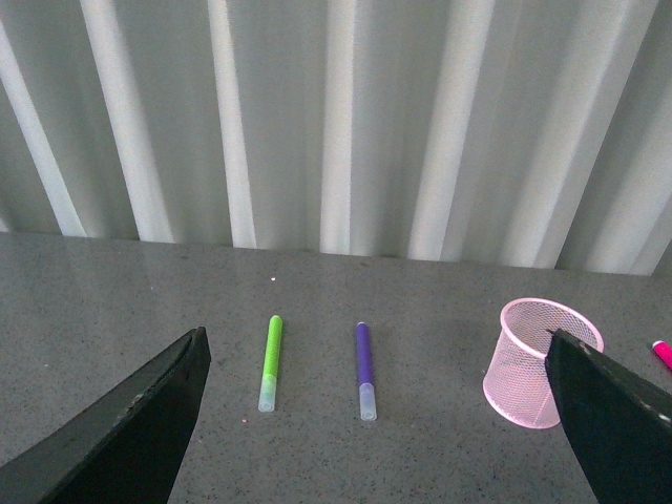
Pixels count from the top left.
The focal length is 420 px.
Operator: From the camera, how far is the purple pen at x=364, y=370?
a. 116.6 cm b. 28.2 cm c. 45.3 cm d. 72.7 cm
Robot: c.
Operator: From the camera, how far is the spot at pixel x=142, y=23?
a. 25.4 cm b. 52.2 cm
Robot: b.
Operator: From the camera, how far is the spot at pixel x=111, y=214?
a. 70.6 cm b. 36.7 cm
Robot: a.
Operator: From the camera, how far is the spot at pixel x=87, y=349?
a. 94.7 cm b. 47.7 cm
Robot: b.
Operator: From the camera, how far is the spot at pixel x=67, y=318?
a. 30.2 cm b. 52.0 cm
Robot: b.
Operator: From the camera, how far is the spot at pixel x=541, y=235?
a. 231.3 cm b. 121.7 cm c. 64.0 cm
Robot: c.
